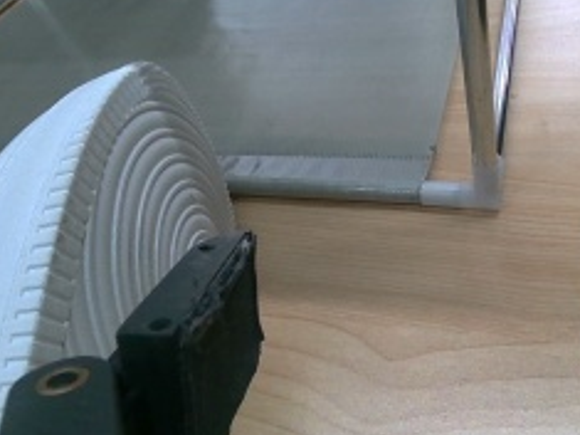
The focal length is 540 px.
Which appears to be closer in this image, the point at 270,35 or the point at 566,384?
the point at 566,384

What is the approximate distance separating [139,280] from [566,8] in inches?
11.88

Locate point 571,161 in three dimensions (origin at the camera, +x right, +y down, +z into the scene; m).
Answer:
(0.131, -0.026, 0.235)

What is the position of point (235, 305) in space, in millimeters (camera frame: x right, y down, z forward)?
(-8, 14, 86)

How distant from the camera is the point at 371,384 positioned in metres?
0.195

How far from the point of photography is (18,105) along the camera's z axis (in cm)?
41.4

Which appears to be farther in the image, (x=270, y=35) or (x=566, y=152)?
(x=270, y=35)

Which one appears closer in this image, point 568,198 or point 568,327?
point 568,327

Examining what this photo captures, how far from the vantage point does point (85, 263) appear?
0.143 metres

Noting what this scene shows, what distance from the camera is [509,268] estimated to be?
20.8 cm

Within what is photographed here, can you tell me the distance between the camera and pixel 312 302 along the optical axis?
22.7cm

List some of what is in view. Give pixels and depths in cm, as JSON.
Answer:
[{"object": "two-tier metal shelf rack", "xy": [472, 87], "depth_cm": 18.8}]

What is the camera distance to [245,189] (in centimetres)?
28.3

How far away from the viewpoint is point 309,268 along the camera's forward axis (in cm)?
24.0

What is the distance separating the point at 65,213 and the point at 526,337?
15.6 cm

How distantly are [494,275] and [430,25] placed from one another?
0.641 ft

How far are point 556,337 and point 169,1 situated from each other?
408 millimetres

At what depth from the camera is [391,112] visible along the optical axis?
0.956 feet
